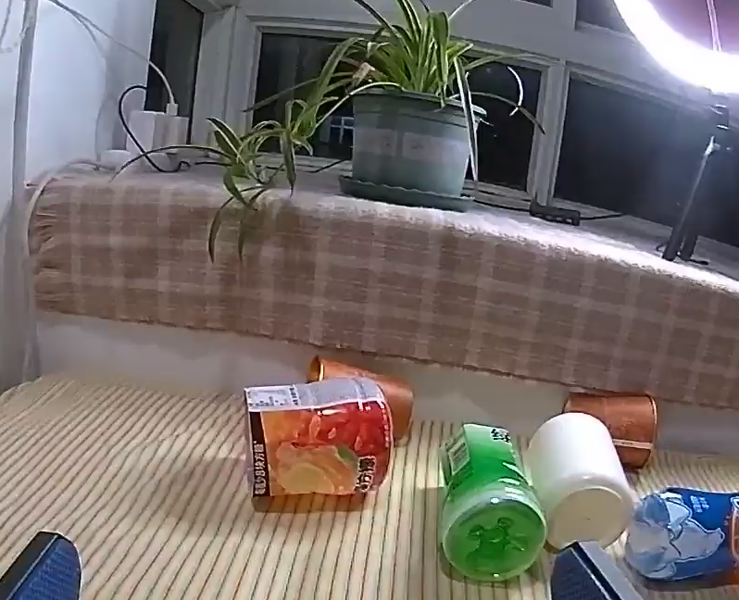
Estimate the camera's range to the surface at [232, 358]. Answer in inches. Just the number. 20.8
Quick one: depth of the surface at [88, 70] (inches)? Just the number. 22.9
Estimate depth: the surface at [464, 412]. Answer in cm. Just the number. 54.0
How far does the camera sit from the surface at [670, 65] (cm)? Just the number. 54.6
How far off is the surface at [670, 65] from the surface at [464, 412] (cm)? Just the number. 45.8
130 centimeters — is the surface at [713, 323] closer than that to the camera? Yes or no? Yes.
